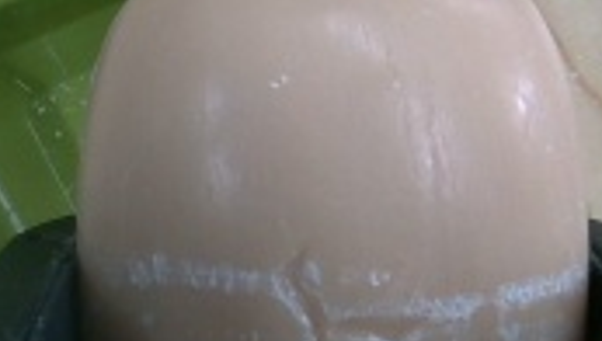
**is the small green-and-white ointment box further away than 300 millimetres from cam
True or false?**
Not found

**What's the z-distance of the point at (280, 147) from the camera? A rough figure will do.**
Roughly 71 millimetres

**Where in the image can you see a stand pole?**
Not in this picture

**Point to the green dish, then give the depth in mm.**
(15, 57), 123 millimetres

